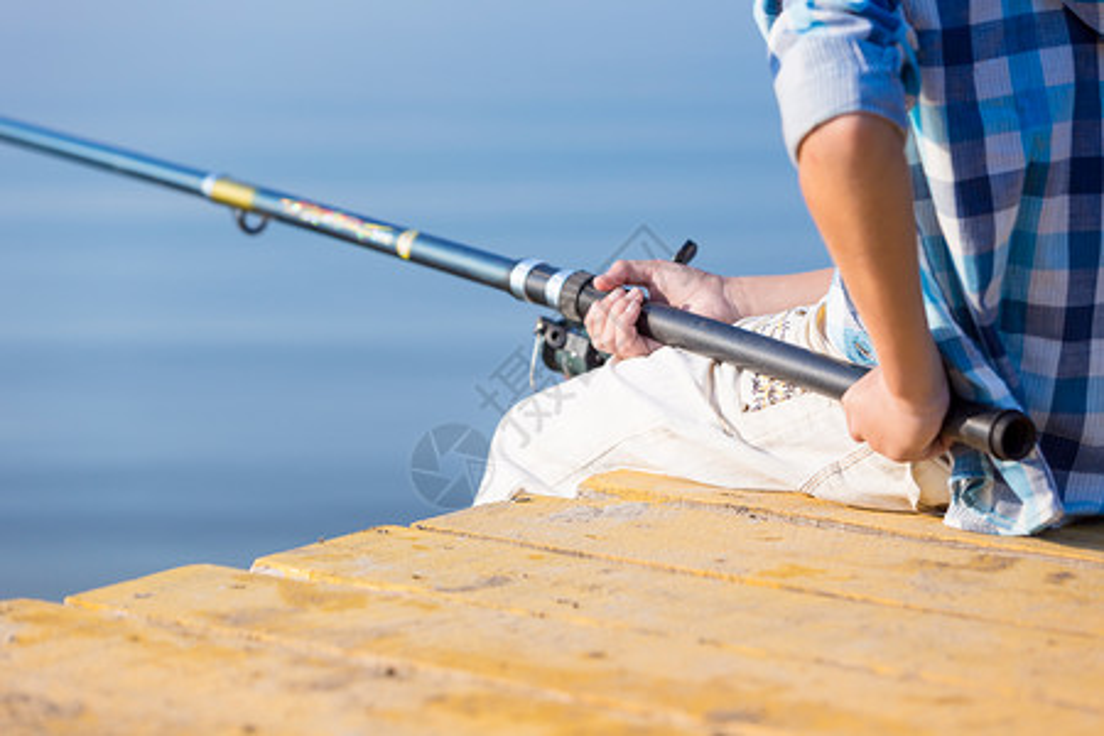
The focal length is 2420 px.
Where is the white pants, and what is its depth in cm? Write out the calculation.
Location: (702, 433)
Edge pixels: (501, 423), (948, 462)
Span in pixels = sqrt((948 - 501)**2 + (462 - 423)**2) = 449 px
Physical span ~ 37.8 cm
Depth = focal length * physical span / span in pixels = 2420 * 37.8 / 449 = 203.7 cm
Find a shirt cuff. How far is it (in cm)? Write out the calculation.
Location: (837, 84)
Edge pixels: (776, 94), (899, 74)
Span in pixels = sqrt((899 - 776)**2 + (94 - 74)**2) = 125 px
Physical span ~ 8.3 cm
Depth = focal length * physical span / span in pixels = 2420 * 8.3 / 125 = 160.7 cm
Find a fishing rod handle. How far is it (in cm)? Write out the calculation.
Location: (815, 374)
Edge pixels: (565, 295), (1031, 442)
Span in pixels = sqrt((1031 - 565)**2 + (442 - 295)**2) = 489 px
Physical span ~ 37.3 cm
Depth = focal length * physical span / span in pixels = 2420 * 37.3 / 489 = 184.6 cm
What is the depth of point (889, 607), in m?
1.628
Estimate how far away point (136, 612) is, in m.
1.609
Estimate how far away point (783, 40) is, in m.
1.656
